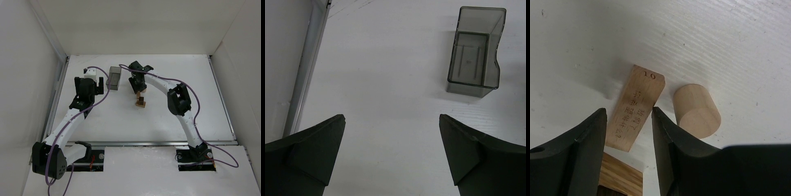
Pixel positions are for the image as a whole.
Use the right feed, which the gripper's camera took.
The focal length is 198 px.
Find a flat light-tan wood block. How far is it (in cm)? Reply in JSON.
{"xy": [640, 94], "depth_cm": 14.6}
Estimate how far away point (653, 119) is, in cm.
12.7
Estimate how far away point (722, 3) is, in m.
0.122
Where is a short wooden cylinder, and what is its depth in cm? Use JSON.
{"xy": [697, 111], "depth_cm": 12.9}
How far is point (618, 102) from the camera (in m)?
0.162
